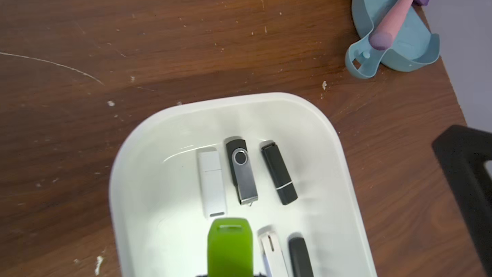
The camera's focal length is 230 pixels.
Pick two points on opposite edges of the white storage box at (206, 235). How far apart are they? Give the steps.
True size ≈ 16.7 cm
Opposite edges: (117, 251), (359, 208)
Apparent size = sqrt((359 - 117)^2 + (251 - 208)^2) = 246 px
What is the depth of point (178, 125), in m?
0.158
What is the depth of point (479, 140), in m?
0.109
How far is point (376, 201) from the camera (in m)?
0.267
